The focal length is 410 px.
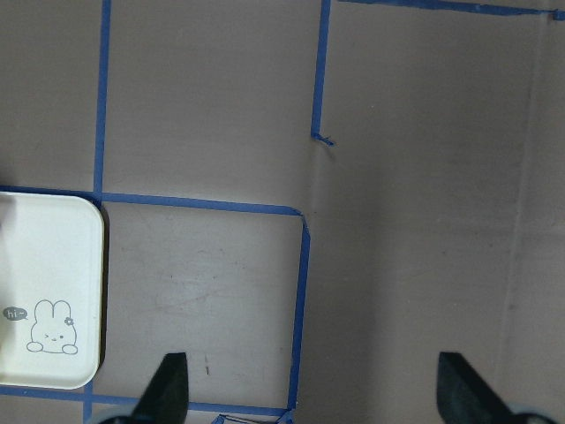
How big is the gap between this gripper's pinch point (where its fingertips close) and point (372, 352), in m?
0.349

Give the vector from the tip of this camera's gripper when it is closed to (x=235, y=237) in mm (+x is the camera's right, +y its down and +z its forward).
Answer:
(-69, -31, 309)

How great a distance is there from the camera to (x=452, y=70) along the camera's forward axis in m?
0.457

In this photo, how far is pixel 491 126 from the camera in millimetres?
461

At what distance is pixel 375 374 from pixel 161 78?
0.420m

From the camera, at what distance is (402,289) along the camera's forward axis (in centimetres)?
47.5

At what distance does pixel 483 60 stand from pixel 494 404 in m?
0.442

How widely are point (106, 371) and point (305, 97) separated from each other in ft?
1.288

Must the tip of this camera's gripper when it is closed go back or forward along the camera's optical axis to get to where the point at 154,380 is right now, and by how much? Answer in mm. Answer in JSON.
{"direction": "back", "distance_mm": 36}

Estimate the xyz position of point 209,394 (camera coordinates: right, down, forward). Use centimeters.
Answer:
(-8.8, 21.3, 48.3)

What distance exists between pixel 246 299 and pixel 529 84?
40.2cm

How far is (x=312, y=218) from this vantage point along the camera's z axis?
0.468 meters

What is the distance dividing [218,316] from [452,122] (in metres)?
0.347

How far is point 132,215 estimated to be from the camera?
0.467 meters

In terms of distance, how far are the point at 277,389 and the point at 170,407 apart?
0.389 metres

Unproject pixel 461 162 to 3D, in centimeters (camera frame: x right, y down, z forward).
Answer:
(20.0, -5.8, 46.4)

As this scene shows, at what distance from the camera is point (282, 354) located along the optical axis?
0.480 metres

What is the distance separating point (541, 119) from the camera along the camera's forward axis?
1.513ft

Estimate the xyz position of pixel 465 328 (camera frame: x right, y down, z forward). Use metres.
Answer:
(0.212, 0.134, 0.478)

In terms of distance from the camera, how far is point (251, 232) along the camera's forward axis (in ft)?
1.539

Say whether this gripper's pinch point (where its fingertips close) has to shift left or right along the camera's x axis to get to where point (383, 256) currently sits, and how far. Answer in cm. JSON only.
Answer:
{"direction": "right", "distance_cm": 10.1}

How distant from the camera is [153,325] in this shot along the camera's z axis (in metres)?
0.477
